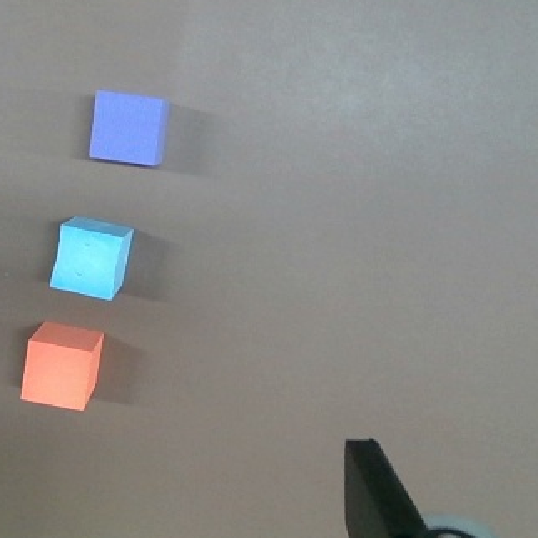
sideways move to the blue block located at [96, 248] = left: 79mm
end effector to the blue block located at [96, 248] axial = 432mm
